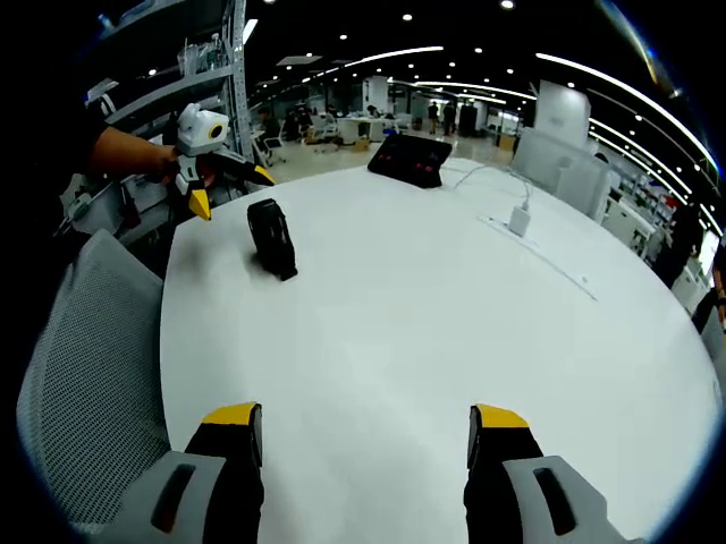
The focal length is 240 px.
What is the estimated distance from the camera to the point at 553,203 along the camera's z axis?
1.906 ft

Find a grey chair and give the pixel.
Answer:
[85, 374]

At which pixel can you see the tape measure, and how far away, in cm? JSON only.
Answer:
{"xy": [271, 236], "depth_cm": 28.7}

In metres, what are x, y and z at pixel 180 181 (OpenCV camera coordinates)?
(-0.262, -0.152, 0.242)

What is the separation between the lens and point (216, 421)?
0.074 metres

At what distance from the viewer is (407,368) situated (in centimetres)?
20.6

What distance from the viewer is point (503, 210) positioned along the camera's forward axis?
0.472 metres

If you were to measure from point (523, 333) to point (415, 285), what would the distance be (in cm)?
14.4

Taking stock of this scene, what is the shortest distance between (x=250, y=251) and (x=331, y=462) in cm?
31.3

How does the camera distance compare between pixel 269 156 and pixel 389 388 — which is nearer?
pixel 389 388

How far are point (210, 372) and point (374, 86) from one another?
228.67 inches

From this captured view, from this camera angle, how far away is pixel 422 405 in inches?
7.08

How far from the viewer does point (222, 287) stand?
28.2cm

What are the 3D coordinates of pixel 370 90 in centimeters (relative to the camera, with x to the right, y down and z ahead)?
(10.8, -431.8, 390.5)

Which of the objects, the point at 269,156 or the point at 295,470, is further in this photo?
the point at 269,156

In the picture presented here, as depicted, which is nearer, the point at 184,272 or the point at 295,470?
the point at 295,470

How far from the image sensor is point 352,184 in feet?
1.775

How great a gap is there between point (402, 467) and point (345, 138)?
477.7 centimetres

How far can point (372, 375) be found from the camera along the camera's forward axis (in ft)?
0.660
